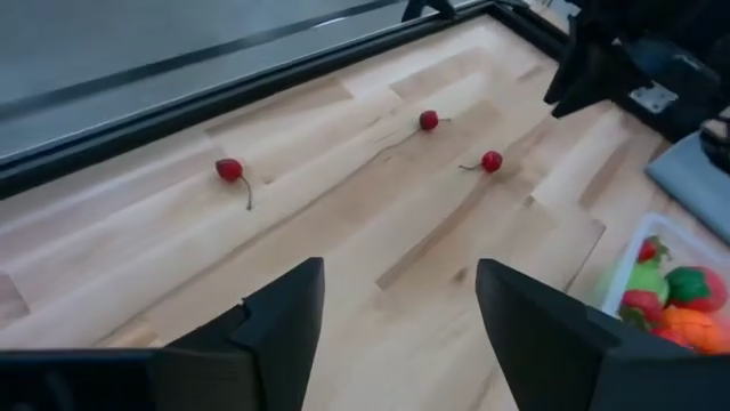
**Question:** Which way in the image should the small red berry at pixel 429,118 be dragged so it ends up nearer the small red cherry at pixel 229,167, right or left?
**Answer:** left

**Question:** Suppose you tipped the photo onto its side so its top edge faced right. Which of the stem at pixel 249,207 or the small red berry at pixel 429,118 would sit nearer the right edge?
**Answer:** the small red berry

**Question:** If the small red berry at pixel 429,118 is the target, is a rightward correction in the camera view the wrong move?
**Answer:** no

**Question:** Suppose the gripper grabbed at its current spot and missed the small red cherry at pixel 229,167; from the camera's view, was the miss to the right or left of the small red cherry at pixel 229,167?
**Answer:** right

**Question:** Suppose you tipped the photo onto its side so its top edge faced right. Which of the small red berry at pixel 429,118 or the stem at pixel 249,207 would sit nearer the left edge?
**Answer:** the stem

